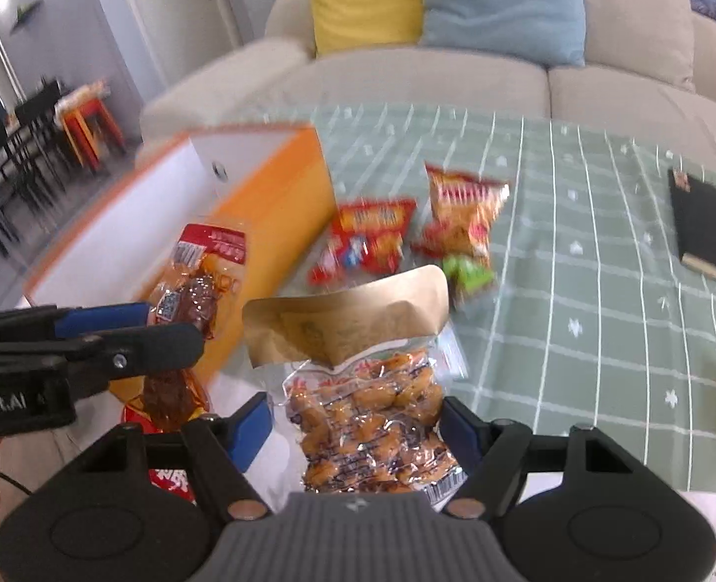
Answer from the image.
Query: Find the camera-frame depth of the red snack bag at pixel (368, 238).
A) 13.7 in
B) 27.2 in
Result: A)
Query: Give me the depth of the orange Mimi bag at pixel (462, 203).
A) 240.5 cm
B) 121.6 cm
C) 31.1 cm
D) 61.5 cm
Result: C)
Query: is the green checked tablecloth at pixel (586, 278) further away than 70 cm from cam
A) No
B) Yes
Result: A)
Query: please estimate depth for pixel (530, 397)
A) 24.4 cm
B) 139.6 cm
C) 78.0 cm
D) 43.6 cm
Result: A)
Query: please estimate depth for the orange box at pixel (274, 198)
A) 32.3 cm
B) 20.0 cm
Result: A)
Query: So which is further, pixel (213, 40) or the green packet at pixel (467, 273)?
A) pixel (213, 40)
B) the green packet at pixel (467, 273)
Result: A)
